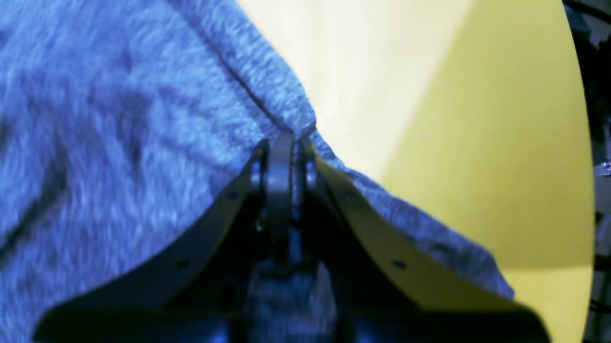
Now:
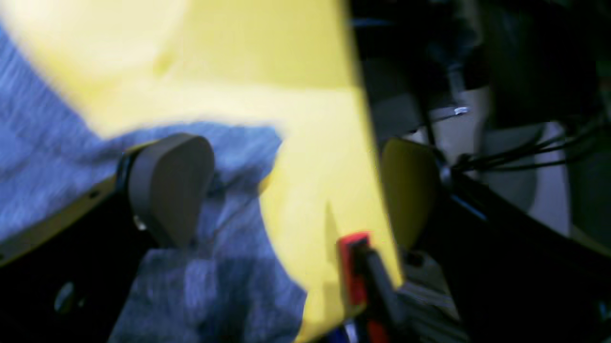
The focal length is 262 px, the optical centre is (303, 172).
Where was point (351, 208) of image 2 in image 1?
out of view
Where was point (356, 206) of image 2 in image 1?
out of view
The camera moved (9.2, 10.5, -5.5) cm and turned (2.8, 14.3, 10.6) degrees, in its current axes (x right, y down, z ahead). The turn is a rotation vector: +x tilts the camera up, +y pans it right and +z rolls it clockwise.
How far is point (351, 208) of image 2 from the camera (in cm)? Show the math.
Match in image 1: out of view, so can't triangulate
Depth: about 22.2 cm
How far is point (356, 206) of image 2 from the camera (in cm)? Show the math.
Match in image 1: out of view, so can't triangulate
Depth: about 22.5 cm
